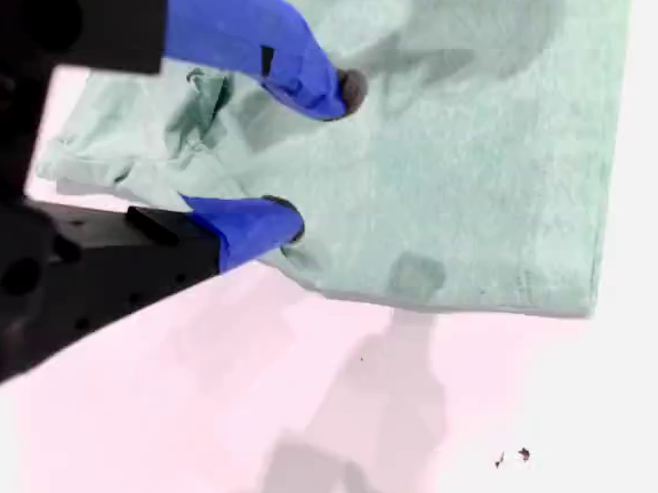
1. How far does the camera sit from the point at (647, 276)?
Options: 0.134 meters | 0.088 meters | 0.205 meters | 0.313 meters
0.134 meters
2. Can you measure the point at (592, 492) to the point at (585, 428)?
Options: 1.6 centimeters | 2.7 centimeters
1.6 centimeters
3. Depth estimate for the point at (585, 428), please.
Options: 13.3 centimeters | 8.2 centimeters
13.3 centimeters
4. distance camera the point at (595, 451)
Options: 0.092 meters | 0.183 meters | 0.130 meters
0.130 meters
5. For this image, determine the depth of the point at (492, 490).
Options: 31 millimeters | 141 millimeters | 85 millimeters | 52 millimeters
141 millimeters
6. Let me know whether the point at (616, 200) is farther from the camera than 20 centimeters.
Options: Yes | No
No
